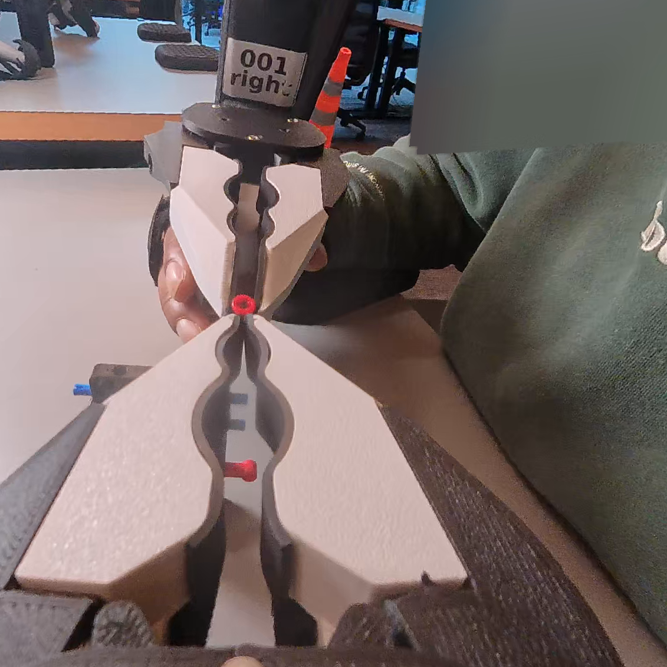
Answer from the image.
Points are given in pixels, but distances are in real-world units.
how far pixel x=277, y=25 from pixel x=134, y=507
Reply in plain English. Between pixel x=277, y=25 and pixel x=134, y=507, the distance is 23.4 cm.
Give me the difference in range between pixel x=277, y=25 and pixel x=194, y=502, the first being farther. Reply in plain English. The depth gap between pixel x=194, y=502 and the farther pixel x=277, y=25 is 15.8 cm.
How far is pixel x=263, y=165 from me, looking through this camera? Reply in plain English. The estimated depth of pixel x=263, y=165 from the camera is 23.4 cm.
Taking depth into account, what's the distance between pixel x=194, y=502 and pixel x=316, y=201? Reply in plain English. The vector from pixel x=194, y=502 to pixel x=316, y=201 has a length of 15.5 cm.
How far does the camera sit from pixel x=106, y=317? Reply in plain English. Measured from the camera, pixel x=106, y=317 is 34.1 cm away.
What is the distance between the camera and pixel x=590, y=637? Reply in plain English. Pixel x=590, y=637 sits 6.3 cm from the camera.
